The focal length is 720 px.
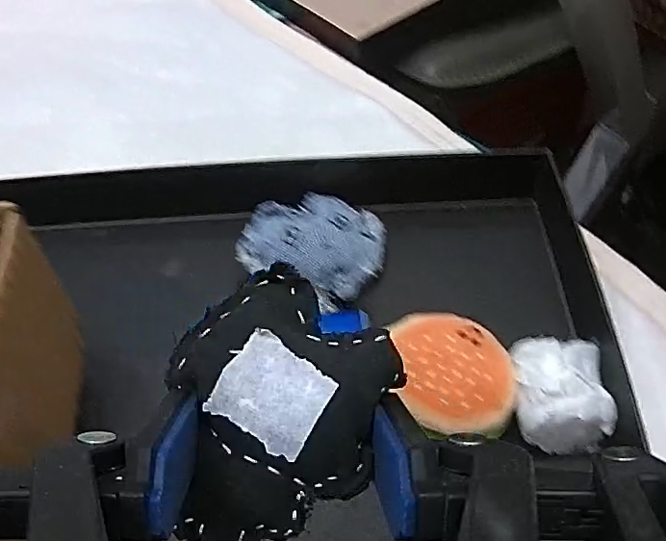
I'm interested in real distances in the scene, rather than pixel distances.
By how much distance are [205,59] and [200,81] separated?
0.025 m

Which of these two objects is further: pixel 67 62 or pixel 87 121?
pixel 67 62

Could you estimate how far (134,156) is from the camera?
40.4 cm

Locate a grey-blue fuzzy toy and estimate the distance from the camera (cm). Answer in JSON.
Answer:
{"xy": [315, 245], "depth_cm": 32.4}

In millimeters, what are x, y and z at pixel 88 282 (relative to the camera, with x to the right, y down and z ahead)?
(-119, 7, 337)

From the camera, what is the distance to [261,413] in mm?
131

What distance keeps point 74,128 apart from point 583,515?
0.407 meters

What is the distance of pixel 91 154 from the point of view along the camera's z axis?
407 mm

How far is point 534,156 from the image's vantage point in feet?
1.137

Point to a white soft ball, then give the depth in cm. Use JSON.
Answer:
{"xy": [563, 395], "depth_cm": 26.2}

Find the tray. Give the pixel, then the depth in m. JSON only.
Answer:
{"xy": [459, 253], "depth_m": 0.345}

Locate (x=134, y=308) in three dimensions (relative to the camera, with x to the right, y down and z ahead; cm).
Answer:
(-9.3, 1.8, 32.8)

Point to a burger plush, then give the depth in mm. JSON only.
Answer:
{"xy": [459, 373], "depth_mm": 269}

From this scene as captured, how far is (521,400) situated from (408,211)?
0.421 feet

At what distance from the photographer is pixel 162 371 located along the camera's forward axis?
30.6 cm

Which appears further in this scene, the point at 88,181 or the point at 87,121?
the point at 87,121

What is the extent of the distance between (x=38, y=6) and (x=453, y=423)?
18.90 inches

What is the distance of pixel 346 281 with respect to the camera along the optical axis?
1.055 feet

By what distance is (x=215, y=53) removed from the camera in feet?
1.521

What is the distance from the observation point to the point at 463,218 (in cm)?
35.8
